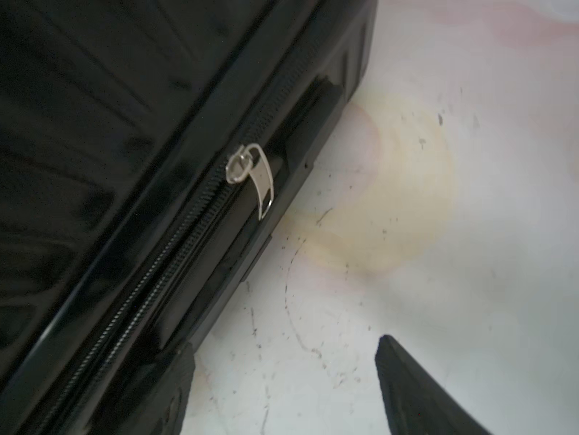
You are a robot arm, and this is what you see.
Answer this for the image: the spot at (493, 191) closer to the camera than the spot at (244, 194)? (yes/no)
no
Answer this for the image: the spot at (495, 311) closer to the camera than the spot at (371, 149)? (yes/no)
yes
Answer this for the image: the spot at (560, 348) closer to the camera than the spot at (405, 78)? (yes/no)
yes
